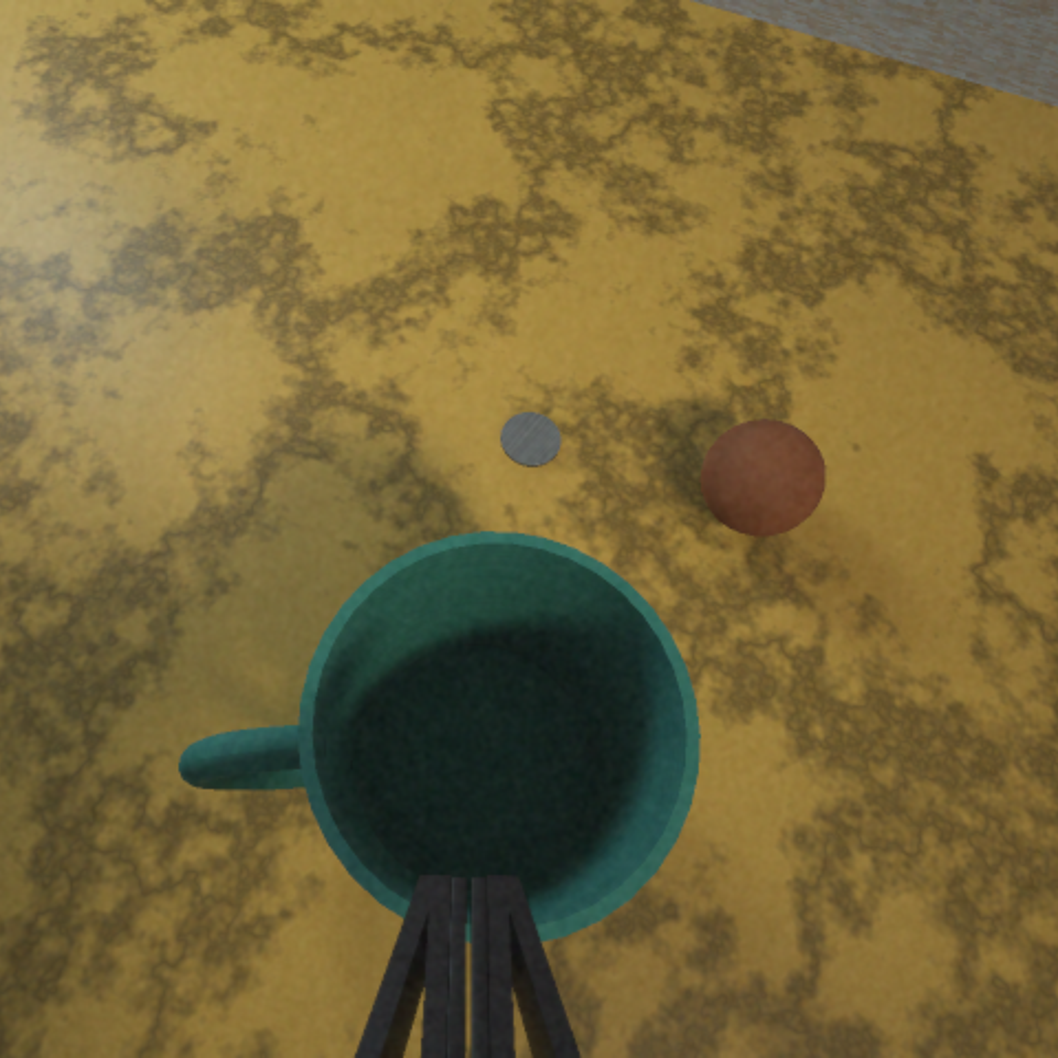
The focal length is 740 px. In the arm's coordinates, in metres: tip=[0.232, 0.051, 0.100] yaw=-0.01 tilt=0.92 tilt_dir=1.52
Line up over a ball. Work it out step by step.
Ball: at (763, 477)
Going straight down, the gripper lands at: (446, 864)
Gap right in the image ≈ 0.108 m
Gap up in the image ≈ 0.125 m
Image right, in the arm's axes = (cos(yaw), sin(yaw)) = (cos(-0.01), sin(-0.01)) = (1.000, -0.010)
Image up, in the arm's axes = (-sin(yaw), cos(yaw)) = (0.010, 1.000)
Move = gap right × image right + gap up × image up = 0.108 × (1.000, -0.010) + 0.125 × (0.010, 1.000) = (0.109, 0.124) m
Goal = tip + move = (0.232, 0.051) + (0.109, 0.124) = (0.341, 0.175) m
Length of the move = √(0.109² + 0.124²) = 0.165 m
Already lined up (within 0.02 m)? 0.165 ≥ 0.02, so no
